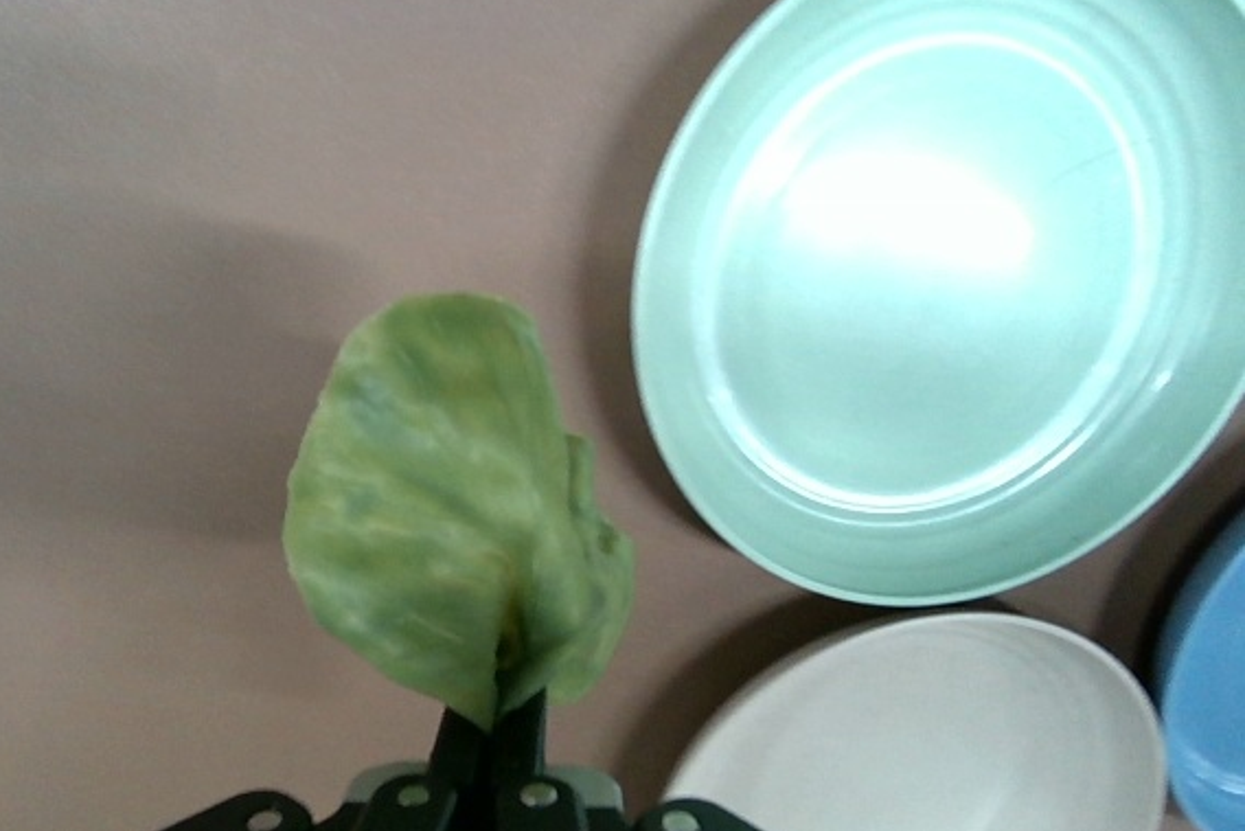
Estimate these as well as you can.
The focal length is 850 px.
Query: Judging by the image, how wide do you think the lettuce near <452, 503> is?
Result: Close to 5.2 centimeters.
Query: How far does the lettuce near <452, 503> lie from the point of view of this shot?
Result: 12.9 centimeters.
